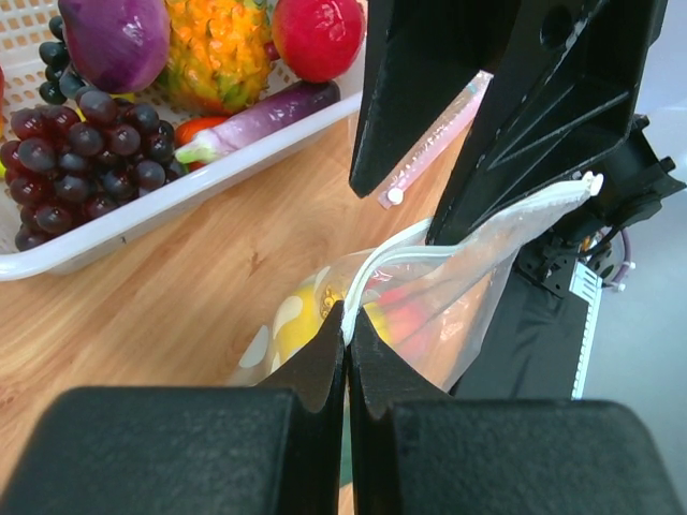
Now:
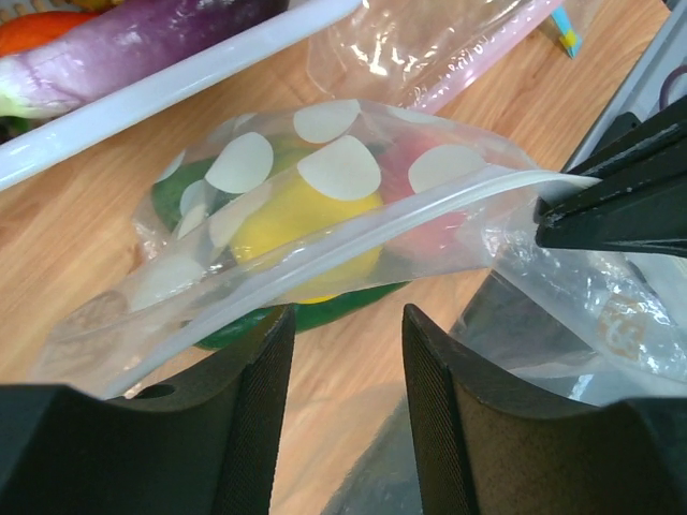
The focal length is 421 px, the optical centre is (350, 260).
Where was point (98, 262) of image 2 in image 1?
[229, 268]
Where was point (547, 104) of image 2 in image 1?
hidden
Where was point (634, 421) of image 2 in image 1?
on the gripper
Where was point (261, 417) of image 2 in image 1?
on the gripper
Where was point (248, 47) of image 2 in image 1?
[338, 110]
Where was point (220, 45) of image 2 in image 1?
[324, 109]
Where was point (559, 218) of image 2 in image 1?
moved
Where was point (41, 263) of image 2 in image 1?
[192, 270]
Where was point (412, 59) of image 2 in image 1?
hidden
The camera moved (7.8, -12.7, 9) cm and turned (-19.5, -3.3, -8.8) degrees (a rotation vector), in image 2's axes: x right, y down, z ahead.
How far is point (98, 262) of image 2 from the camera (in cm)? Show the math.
Match in image 1: (229, 268)
Lens distortion: small
Without the rotation = (229, 268) rotated by (19.5, 3.3, 8.8) degrees = (260, 103)
Parallax in x = 260 - 98 = 162 px
Pixels from centre = 260 - 350 = -90 px
Depth = (focal length × move right - pixels from centre × move ahead) / parallax = (421 × 7.8 - (-90) × 9) / 162 = (3283.8 - (-810)) / 162 = 4093.8 / 162 = 25.3 cm
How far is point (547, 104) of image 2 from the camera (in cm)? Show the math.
Match in image 1: hidden, so can't triangulate
Depth ≈ 36.8 cm
